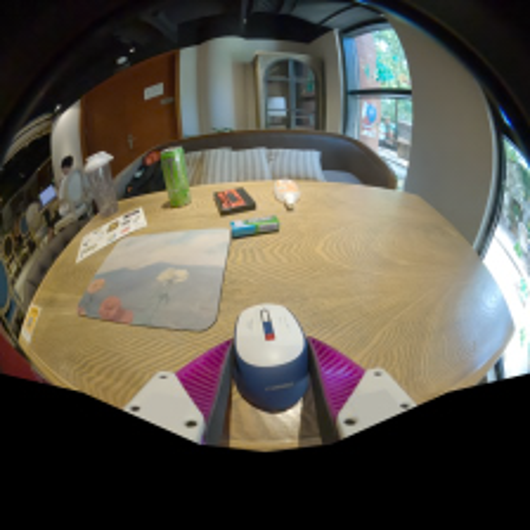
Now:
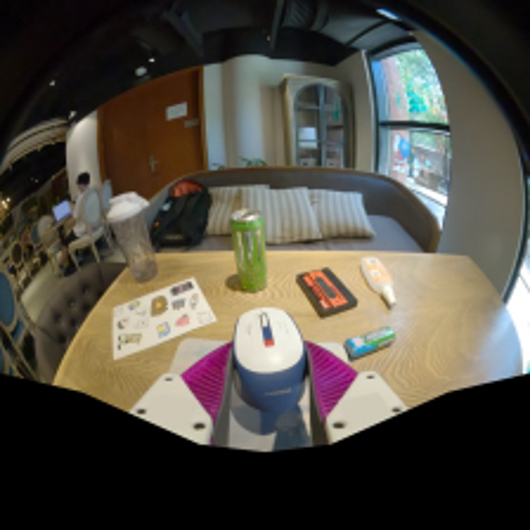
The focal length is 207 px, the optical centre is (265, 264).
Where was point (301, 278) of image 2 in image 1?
[216, 194]
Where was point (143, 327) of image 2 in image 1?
[99, 240]
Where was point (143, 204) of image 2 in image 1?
[109, 158]
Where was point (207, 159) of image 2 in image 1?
[180, 132]
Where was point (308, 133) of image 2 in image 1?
[278, 103]
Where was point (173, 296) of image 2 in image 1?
[124, 219]
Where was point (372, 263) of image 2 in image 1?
[283, 182]
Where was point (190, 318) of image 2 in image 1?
[130, 227]
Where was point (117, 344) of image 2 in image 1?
[80, 254]
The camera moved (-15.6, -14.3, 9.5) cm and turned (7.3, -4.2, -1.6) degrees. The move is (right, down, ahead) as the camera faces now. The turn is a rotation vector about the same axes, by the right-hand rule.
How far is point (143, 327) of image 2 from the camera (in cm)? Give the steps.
Match in image 1: (99, 240)
Lens distortion: too large to triangulate
Estimated depth ≈ 33.9 cm
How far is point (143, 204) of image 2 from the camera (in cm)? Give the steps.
Match in image 1: (109, 158)
Lens distortion: too large to triangulate
Estimated depth ≈ 40.2 cm
